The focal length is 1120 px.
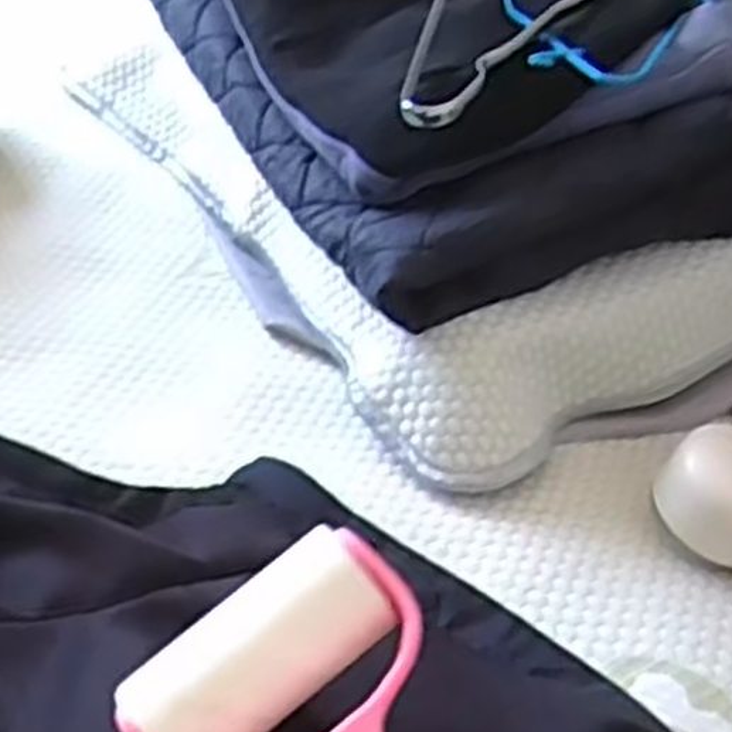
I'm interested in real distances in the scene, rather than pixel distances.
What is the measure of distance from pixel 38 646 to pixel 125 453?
174 millimetres

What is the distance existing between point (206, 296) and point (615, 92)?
0.327 m

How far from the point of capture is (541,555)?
0.648 m

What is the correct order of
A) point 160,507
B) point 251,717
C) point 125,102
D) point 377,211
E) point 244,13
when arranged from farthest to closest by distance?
point 125,102 > point 244,13 > point 377,211 > point 160,507 > point 251,717

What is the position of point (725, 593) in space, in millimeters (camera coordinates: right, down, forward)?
(205, 130, 630)

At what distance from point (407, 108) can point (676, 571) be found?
30.7 cm

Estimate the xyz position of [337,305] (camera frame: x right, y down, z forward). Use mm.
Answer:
(-19, -41, 778)

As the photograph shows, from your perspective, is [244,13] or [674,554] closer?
[674,554]

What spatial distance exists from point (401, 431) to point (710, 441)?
183mm

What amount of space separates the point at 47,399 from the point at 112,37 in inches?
19.84

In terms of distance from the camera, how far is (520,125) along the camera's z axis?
680mm

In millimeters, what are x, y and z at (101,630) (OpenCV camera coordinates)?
(-129, 129, 540)

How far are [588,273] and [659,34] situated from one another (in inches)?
6.03

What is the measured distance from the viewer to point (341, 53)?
0.795 m

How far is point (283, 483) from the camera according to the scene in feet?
2.175

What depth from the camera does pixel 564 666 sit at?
0.578 metres

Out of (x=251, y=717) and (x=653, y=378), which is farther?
(x=653, y=378)

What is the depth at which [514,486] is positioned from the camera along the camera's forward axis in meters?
0.693

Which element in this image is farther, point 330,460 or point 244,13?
point 244,13

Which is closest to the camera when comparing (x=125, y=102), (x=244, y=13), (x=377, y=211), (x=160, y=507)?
(x=160, y=507)

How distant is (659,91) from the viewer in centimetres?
68.5

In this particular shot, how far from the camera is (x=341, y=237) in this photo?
70.1 centimetres

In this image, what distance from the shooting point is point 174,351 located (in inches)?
30.84
